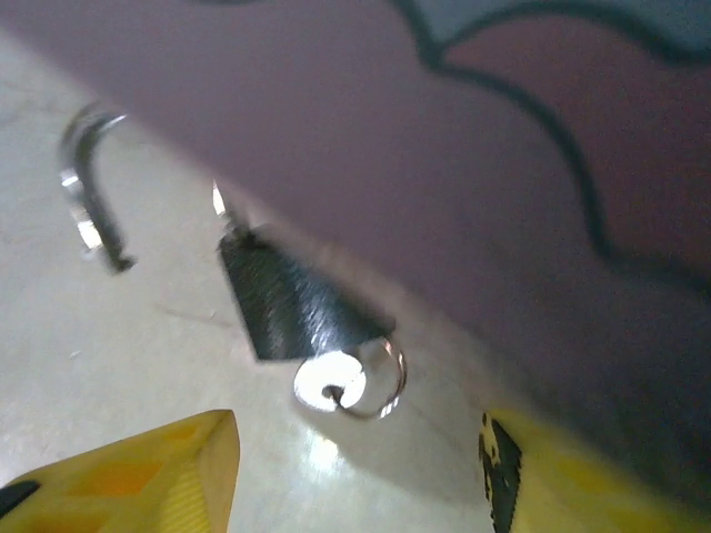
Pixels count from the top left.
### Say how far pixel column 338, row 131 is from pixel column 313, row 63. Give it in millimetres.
18 mm.

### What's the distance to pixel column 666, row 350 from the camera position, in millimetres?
84 mm.

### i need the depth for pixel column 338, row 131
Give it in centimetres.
10.6 cm.

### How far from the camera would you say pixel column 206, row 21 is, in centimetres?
11.8 cm.

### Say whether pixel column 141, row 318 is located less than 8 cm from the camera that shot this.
No.

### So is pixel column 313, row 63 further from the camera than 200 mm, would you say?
No.

